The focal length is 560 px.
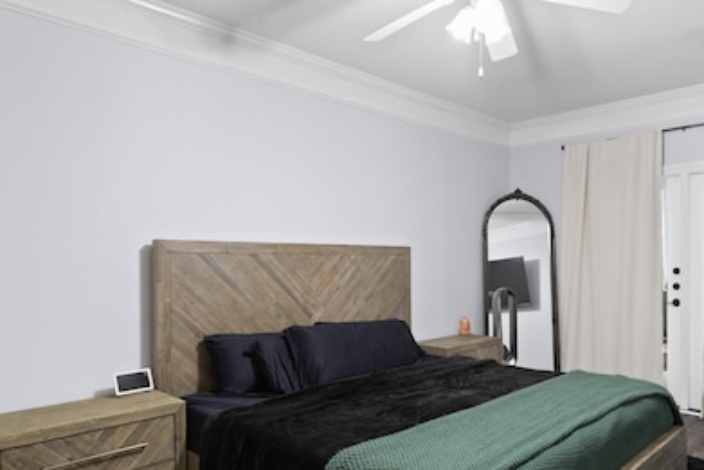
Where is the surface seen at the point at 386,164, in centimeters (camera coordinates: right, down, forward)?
(29, -54, 439)

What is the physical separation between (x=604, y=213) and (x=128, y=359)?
378cm

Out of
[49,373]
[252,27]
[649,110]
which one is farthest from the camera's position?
[649,110]

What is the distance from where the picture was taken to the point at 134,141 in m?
3.16

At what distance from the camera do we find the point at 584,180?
4740 millimetres

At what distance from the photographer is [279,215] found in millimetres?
3753

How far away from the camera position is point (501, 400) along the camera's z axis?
99.4 inches

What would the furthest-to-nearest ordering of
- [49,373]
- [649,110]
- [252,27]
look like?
[649,110]
[252,27]
[49,373]

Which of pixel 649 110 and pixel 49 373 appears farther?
pixel 649 110

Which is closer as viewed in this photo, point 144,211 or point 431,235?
point 144,211

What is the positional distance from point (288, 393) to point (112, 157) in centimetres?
152

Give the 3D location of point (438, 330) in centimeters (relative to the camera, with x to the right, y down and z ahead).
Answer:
(76, 83, 472)

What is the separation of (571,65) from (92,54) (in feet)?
9.52

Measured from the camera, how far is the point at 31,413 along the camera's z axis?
8.71 ft

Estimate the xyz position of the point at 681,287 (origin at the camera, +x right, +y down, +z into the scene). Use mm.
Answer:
(2741, 430, 4275)

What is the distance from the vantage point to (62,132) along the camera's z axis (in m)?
2.93

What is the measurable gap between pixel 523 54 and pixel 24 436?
3.37 m

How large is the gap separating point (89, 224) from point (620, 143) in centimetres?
397

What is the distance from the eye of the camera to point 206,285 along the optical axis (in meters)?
3.29

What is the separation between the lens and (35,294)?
2805 mm

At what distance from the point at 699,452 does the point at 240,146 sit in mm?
3516

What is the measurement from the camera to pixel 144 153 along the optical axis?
320 cm

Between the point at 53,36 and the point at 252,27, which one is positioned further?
the point at 252,27
